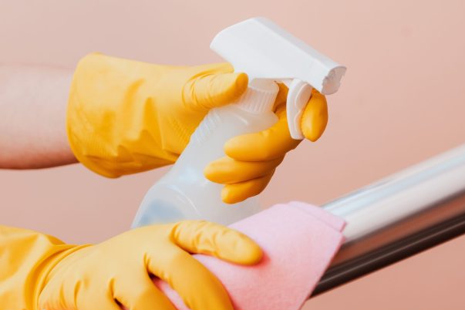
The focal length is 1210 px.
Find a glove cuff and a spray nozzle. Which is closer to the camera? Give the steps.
Glove cuff: pixel (114, 116), depth ≈ 111.3 cm
Spray nozzle: pixel (279, 62), depth ≈ 87.5 cm
Compare the depths: 87.5 < 111.3
Answer: spray nozzle
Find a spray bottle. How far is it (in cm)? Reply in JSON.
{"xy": [239, 119], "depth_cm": 95.7}
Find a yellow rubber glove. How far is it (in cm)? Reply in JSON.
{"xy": [168, 119], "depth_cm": 104.8}
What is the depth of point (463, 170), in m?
0.666
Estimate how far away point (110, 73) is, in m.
1.130
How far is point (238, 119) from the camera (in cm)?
95.7
